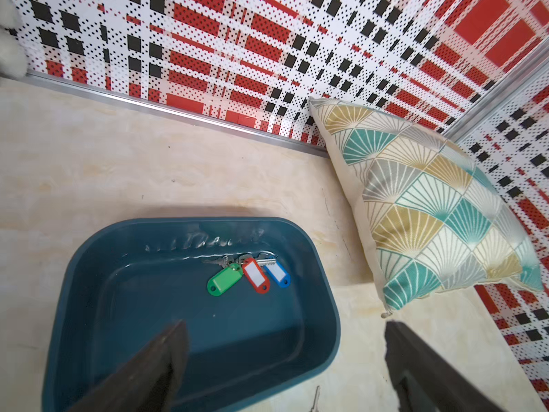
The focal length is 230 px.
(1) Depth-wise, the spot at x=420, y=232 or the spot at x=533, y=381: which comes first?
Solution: The spot at x=420, y=232
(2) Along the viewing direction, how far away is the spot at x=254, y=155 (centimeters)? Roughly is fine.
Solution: 46 centimeters
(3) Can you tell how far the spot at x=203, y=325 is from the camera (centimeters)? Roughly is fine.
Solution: 26 centimeters
